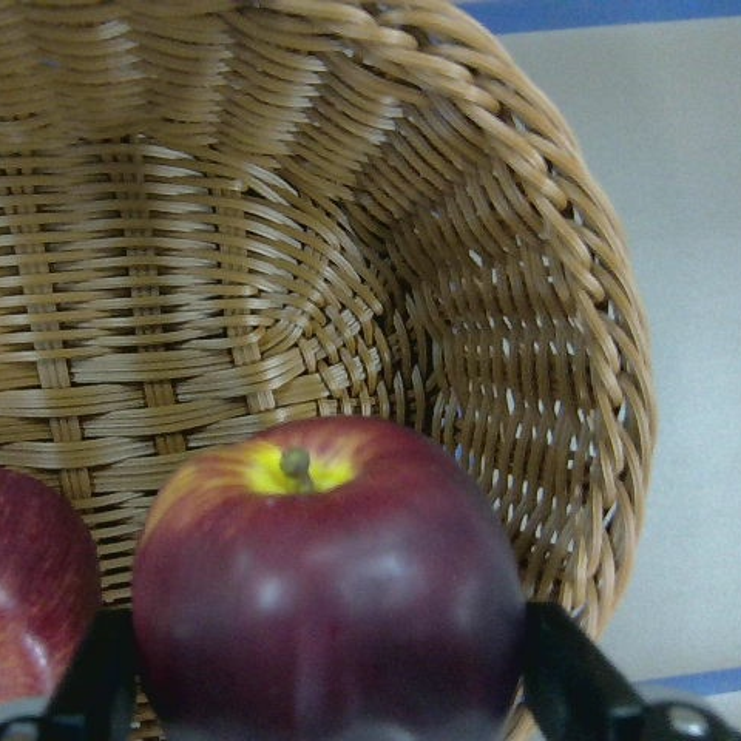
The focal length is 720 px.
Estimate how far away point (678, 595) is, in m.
0.27
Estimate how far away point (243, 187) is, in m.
0.22
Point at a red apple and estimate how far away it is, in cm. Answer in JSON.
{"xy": [332, 598], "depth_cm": 12.3}
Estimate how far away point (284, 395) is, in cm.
22.8
